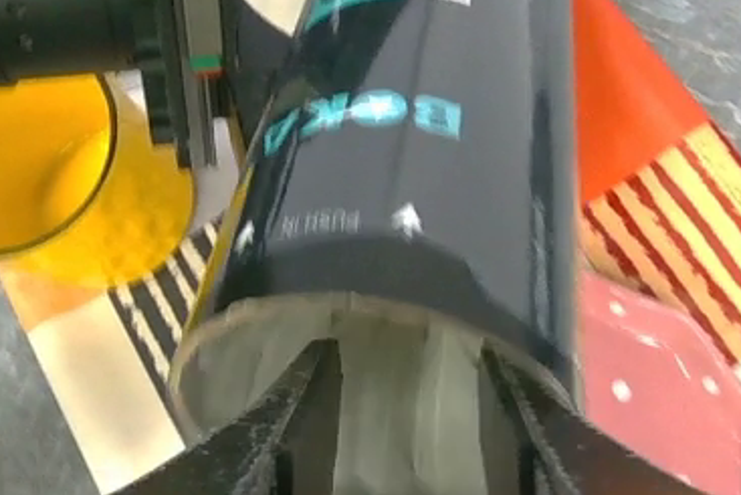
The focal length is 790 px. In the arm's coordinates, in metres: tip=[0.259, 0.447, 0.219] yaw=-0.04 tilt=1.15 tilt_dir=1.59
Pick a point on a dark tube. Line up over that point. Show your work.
Dark tube: at (394, 108)
Where the gripper would land: (410, 360)
Offset right in the image: about 0.000 m
Offset up in the image: about 0.040 m
Image right, in the arm's axes = (cos(yaw), sin(yaw)) = (cos(-0.04), sin(-0.04)) = (0.999, -0.040)
Image up, in the arm's axes = (-sin(yaw), cos(yaw)) = (0.040, 0.999)
Move = offset right * image right + offset up * image up = 0.000 * (0.999, -0.040) + 0.040 * (0.040, 0.999) = (0.002, 0.040) m
New position = tip + move = (0.259, 0.447) + (0.002, 0.040) = (0.261, 0.487) m
Length of the move = sqrt(0.002^2 + 0.040^2) = 0.040 m
Lined up before moving (within 0.02 m)? 0.040 >= 0.02, so no
